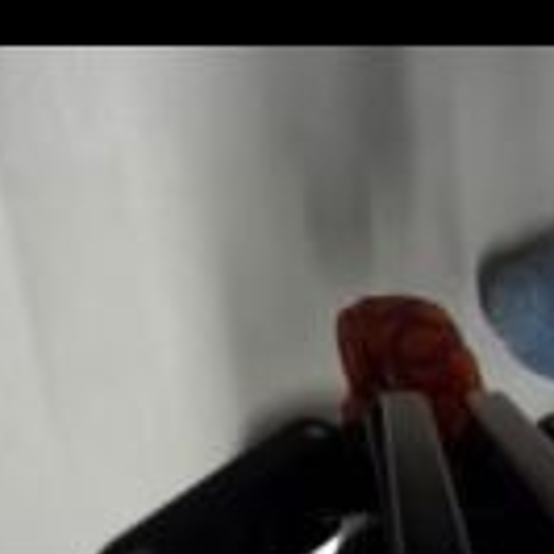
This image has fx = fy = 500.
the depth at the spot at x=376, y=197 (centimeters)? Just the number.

30

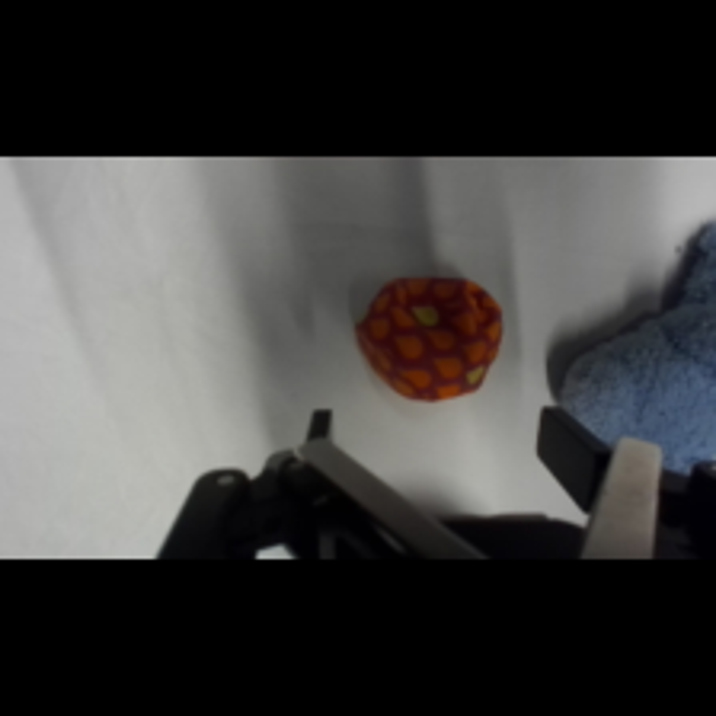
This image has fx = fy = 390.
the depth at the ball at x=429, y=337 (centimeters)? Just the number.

17

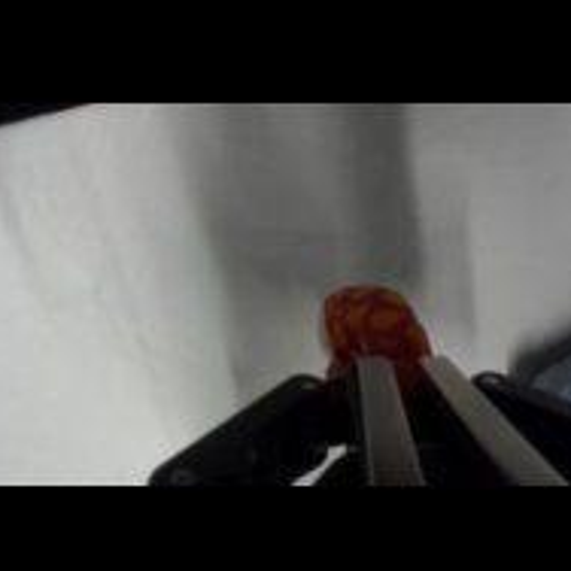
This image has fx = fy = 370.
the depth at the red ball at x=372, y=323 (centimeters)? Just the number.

14

